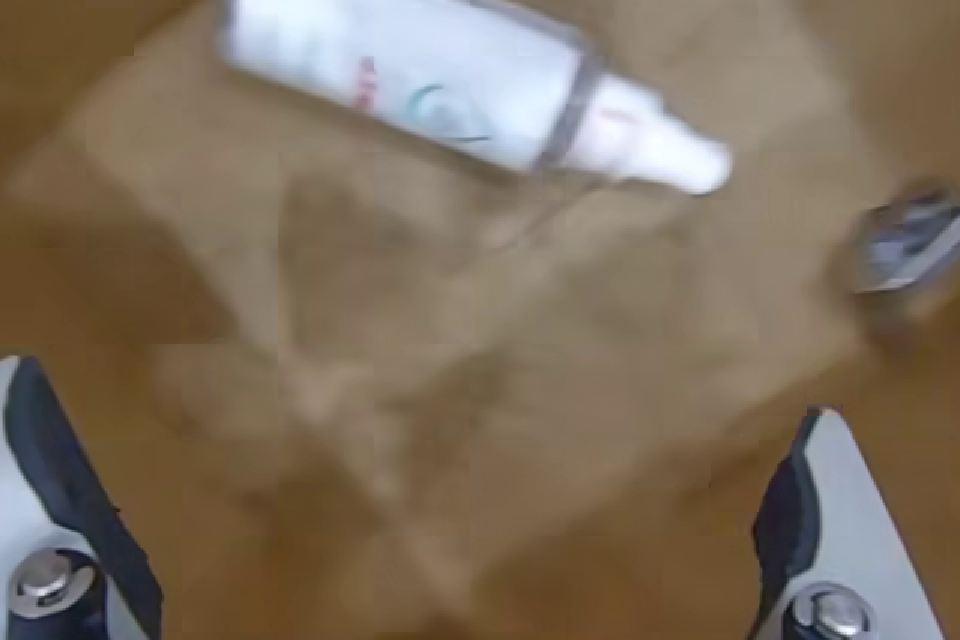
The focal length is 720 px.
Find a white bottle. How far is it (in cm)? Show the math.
Location: (425, 54)
Endpoints: (446, 149), (503, 0)
Apparent span = sqrt((503 - 446)**2 + (149 - 0)**2) = 160 px
True span ~ 3.9 cm
Distance = focal length * true span / apparent span = 720 * 3.9 / 160 = 17.6 cm
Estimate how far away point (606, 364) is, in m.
0.24
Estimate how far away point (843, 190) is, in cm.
21.8
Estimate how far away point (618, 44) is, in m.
0.21
